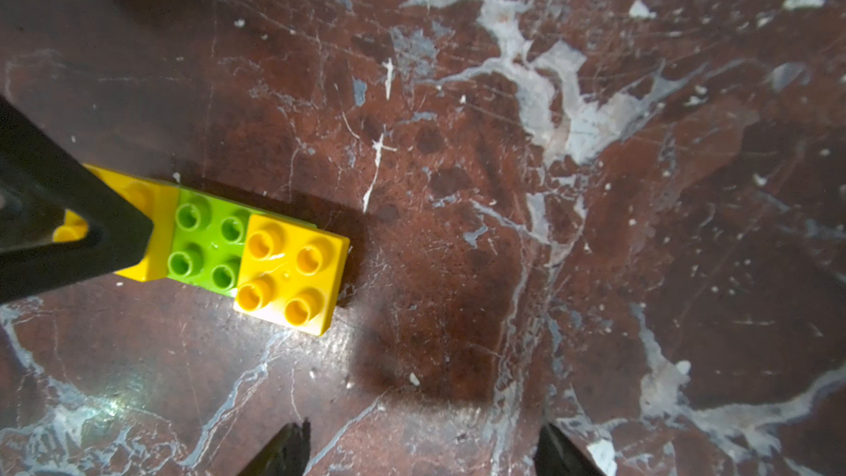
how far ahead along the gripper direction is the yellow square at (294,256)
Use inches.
1.1
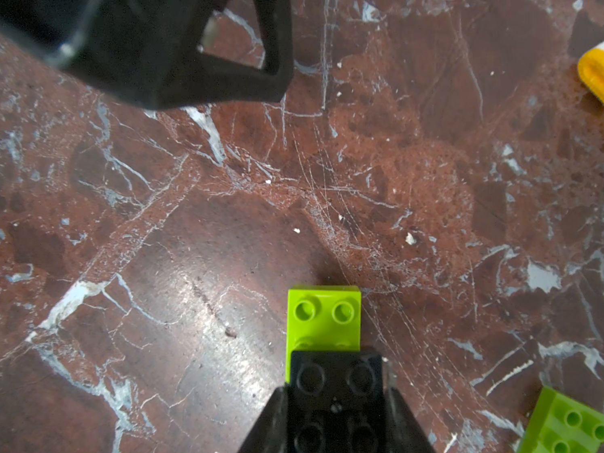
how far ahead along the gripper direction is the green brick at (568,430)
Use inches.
1.0
